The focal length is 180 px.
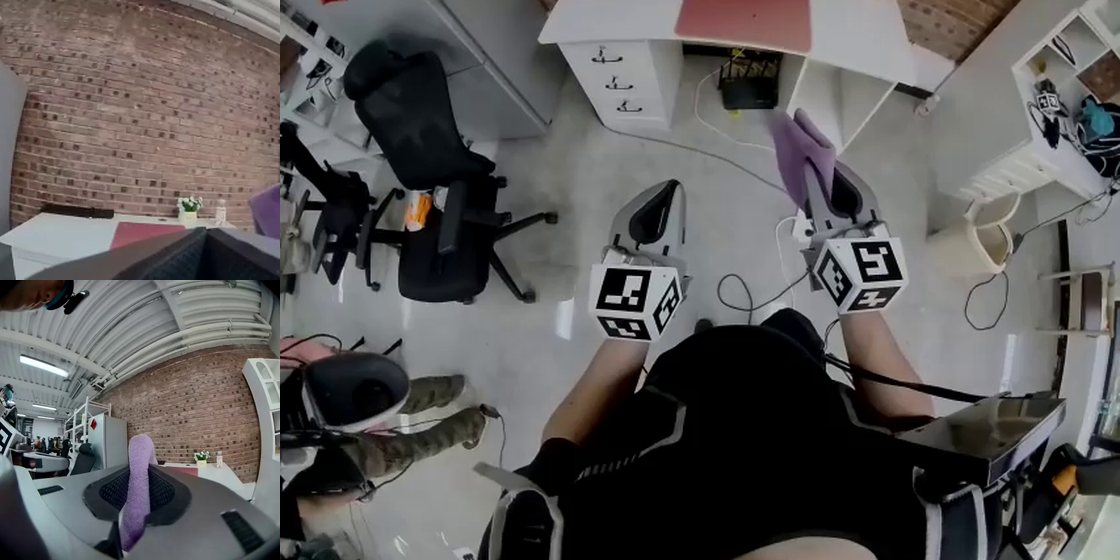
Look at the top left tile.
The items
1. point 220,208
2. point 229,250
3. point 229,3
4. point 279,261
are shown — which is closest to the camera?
point 279,261

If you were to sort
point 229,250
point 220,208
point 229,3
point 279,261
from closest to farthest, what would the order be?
point 279,261 → point 229,250 → point 220,208 → point 229,3

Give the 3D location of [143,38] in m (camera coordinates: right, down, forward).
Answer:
(-0.009, -0.795, 1.367)

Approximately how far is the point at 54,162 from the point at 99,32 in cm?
99.6

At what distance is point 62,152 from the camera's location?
127.6 cm

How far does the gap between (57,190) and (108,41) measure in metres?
1.110

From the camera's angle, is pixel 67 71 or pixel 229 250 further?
pixel 67 71

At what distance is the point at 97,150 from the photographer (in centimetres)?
128.6

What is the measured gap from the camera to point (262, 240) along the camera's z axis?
7.4cm

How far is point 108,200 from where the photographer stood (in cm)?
126.0

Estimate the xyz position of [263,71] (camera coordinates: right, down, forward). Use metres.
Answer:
(1.133, -0.689, 1.403)

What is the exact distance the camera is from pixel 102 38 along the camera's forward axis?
4.432 feet

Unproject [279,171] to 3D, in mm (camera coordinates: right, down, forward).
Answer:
(1246, 303, 1324)

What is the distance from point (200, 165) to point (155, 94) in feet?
2.063

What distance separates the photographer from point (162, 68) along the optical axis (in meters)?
1.353

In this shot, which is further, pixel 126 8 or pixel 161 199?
pixel 126 8

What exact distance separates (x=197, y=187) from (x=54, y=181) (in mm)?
991

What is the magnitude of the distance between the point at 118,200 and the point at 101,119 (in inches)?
22.02

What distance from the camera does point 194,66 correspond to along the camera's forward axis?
136.8cm

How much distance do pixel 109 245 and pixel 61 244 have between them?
20.2cm

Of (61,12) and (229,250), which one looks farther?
(61,12)

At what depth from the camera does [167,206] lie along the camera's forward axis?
126.9cm

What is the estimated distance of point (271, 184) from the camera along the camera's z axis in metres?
1.309
